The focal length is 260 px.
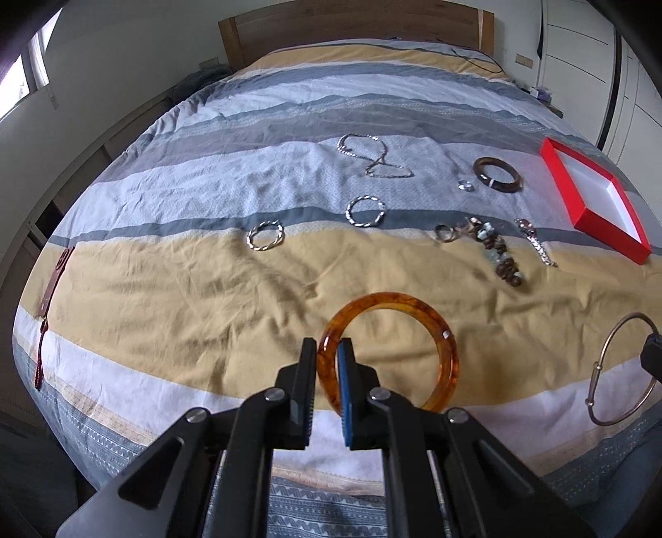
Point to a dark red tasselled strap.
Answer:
(49, 298)

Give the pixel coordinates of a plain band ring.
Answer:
[445, 233]

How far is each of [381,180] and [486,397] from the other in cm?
24.5

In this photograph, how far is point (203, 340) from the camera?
19.2 centimetres

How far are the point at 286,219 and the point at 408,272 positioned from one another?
5.34 inches

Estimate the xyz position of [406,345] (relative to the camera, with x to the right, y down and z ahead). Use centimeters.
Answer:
(5.5, 4.7, 16.8)

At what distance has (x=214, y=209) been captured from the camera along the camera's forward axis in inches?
11.38

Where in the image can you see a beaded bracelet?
(501,252)

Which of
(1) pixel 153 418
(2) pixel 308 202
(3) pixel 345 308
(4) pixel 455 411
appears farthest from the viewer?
(2) pixel 308 202

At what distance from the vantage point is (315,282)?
0.209 m

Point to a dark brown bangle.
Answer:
(496, 175)

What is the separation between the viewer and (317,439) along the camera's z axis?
14.1 cm

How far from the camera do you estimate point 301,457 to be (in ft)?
0.438

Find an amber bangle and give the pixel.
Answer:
[389,352]

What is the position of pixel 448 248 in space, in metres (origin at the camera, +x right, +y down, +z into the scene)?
(0.110, -0.028, 0.213)

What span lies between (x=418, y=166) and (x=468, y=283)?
0.184m

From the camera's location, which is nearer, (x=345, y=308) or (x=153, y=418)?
(x=345, y=308)

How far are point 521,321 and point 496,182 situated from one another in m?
0.197

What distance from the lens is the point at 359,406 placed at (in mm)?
74

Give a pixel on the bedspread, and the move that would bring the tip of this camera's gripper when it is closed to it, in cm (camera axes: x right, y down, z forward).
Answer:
(165, 289), offset (-16.8, -2.3, 9.4)

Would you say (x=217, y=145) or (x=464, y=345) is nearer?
(x=464, y=345)

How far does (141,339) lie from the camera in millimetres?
196

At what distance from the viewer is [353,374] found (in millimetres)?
89
